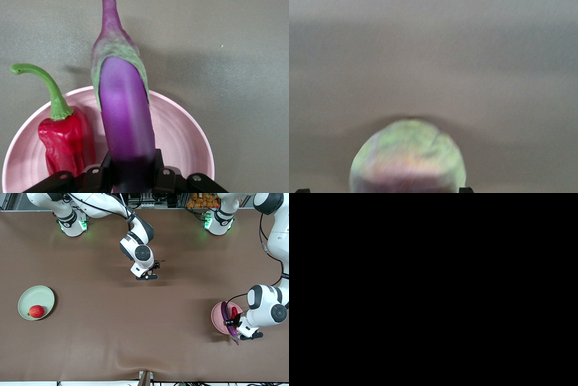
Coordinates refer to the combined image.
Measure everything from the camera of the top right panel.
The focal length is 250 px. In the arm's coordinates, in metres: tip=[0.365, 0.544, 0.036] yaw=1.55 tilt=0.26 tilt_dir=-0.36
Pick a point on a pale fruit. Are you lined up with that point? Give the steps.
Pale fruit: pixel (407, 181)
Going straight down, the gripper lands at: (385, 192)
Offset right in the picture ≈ 0.016 m
Offset up in the picture ≈ 0.019 m
Picture right, in the arm's axes = (cos(yaw), sin(yaw)) = (cos(1.55), sin(1.55)) = (0.021, 1.000)
Picture up, in the arm's axes = (-sin(yaw), cos(yaw)) = (-1.000, 0.021)
Move = offset right · picture right + offset up · picture up = 0.016 · (0.021, 1.000) + 0.019 · (-1.000, 0.021) = (-0.019, 0.016) m
Goal = tip + move = (0.365, 0.544) + (-0.019, 0.016) = (0.346, 0.560) m
Distance to move = √((-0.019)² + 0.016²) = 0.025 m
Lined up (within 0.02 m)? 0.025 ≥ 0.02, so no
